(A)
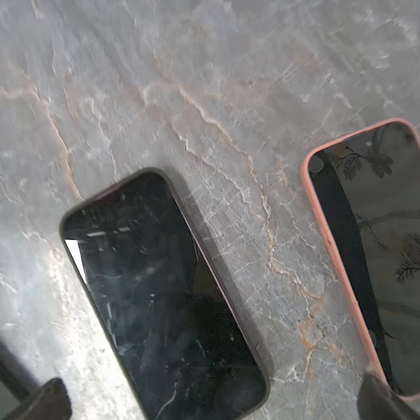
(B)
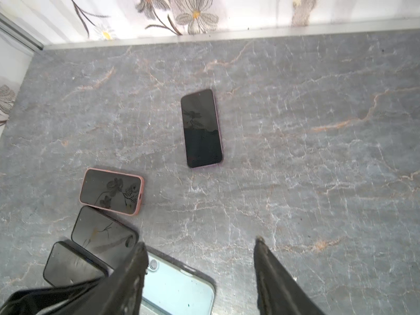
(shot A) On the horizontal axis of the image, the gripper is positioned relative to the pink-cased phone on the left.
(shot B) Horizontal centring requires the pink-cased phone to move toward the right.
